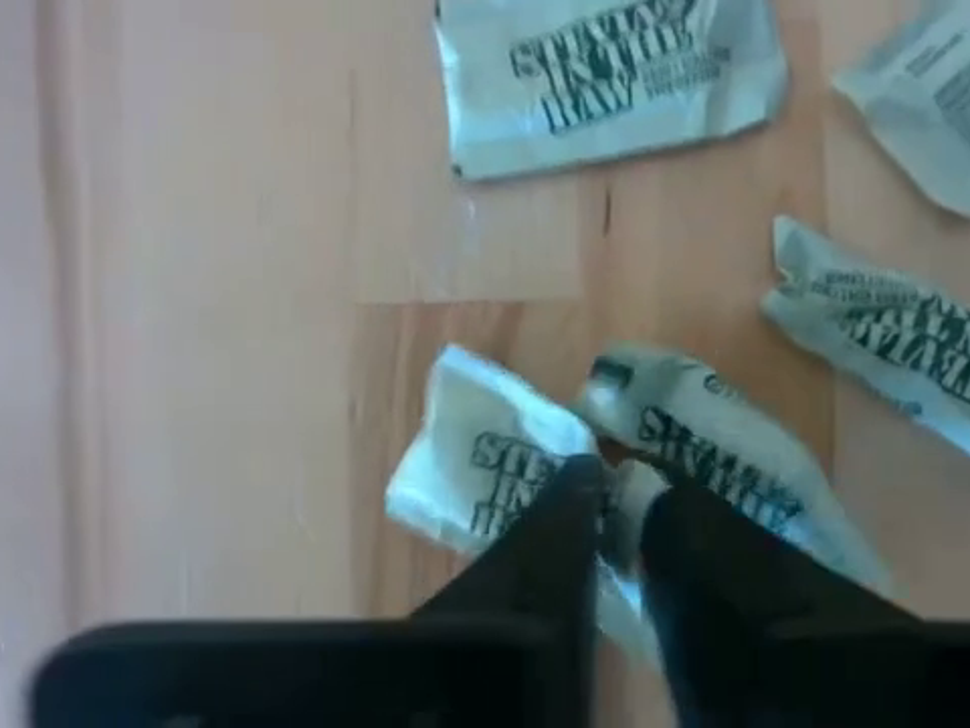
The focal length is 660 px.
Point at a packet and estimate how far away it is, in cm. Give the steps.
Location: (587, 79)
Endpoints: (445, 89), (785, 89)
Span in the image = 785 - 445 = 340 px
True span ≈ 5.9 cm
Distance = focal length · true span / span in the image = 660 · 5.9 / 340 = 11.5 cm
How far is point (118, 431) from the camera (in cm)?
12.2
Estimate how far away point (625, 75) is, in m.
0.112
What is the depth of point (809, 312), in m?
0.110
